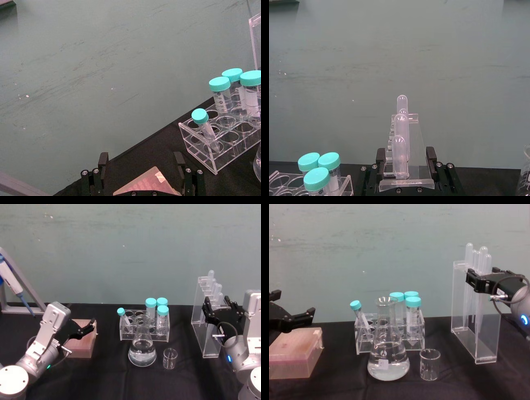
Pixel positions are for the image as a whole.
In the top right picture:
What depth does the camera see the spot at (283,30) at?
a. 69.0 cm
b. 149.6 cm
a
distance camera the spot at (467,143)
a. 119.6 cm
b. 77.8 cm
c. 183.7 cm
b
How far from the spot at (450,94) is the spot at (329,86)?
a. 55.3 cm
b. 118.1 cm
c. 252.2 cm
a
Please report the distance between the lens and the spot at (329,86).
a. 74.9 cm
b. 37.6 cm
a
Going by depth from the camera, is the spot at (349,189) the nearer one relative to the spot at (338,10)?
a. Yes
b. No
a
